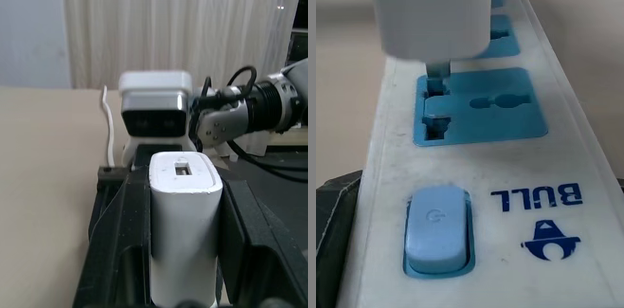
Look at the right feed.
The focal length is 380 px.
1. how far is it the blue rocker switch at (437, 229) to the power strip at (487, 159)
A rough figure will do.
21 millimetres
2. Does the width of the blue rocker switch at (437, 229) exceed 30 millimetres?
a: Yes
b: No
b
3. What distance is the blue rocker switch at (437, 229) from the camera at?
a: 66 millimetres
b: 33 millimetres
a
